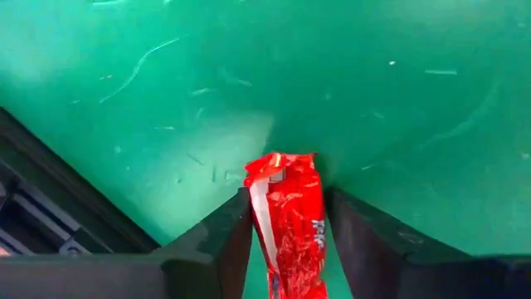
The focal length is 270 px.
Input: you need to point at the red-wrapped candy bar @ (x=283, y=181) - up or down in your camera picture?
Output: up
